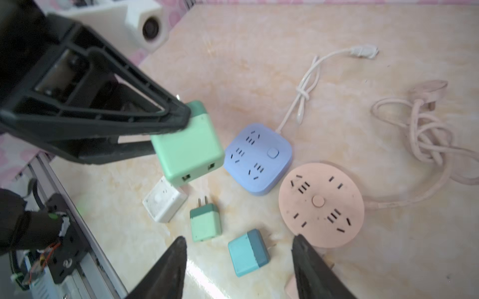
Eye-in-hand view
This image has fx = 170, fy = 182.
**If the camera focused exactly on the blue power strip, would the green plug @ x=191, y=144 be blurred because it lies behind the focus or in front of the focus?**
in front of the focus

**If the camera focused exactly on the green plug @ x=191, y=144, would the blue power strip be blurred because it lies behind the focus or in front of the focus?**
behind the focus

